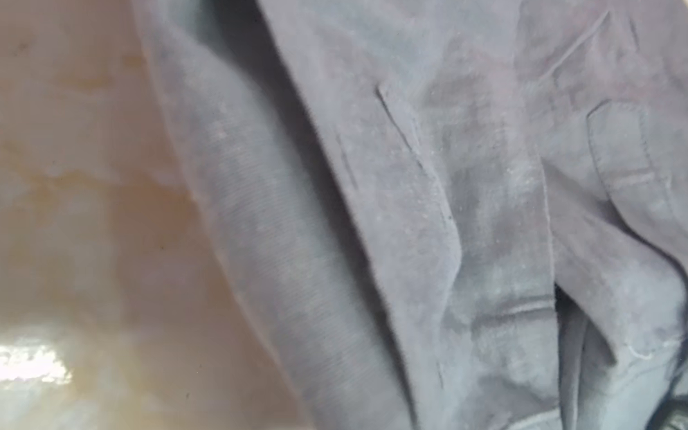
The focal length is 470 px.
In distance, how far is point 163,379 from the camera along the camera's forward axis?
6.90 inches

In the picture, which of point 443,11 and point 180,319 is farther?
point 180,319

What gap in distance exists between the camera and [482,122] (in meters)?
0.161

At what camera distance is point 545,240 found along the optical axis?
6.01 inches

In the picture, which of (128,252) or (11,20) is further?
(128,252)

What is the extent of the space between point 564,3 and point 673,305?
0.457ft

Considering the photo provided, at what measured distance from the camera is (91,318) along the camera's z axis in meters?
0.161

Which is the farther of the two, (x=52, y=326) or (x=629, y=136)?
(x=629, y=136)

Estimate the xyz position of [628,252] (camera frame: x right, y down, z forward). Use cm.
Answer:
(9.9, 1.2, 14.9)

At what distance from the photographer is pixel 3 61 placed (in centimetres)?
13.9

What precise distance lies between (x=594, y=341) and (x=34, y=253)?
6.83 inches

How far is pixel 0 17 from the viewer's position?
0.449ft

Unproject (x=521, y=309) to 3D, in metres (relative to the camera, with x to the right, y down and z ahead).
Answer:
(0.057, 0.028, 0.141)

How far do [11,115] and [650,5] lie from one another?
0.283 meters

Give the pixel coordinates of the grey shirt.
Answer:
(448, 151)

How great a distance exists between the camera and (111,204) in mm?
158

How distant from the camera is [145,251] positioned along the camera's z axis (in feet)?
0.541

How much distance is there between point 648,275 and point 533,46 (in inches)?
4.11
